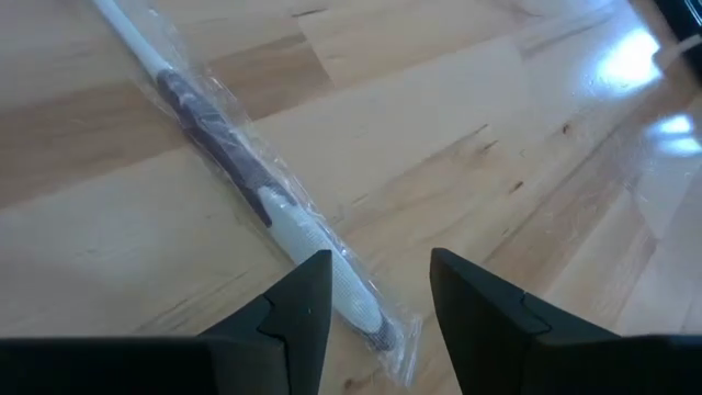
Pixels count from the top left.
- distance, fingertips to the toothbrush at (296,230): 0.031 m
